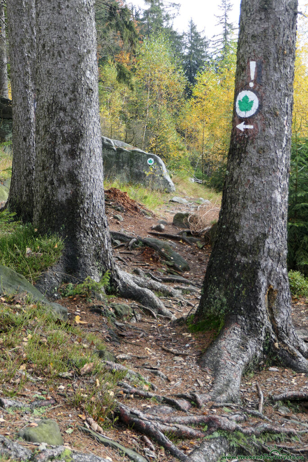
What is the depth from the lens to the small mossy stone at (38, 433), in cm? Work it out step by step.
Edges: (17, 433), (63, 440)
Actual span parallel to the image plane ≈ 24.8 cm
Span in pixels = √((63 − 17)² + (440 − 433)²) = 47 px
Focal length ≈ 350 px
Distance from the camera = focal length × actual span ÷ span in pixels = 350 × 24.8 ÷ 47 = 184.7 cm
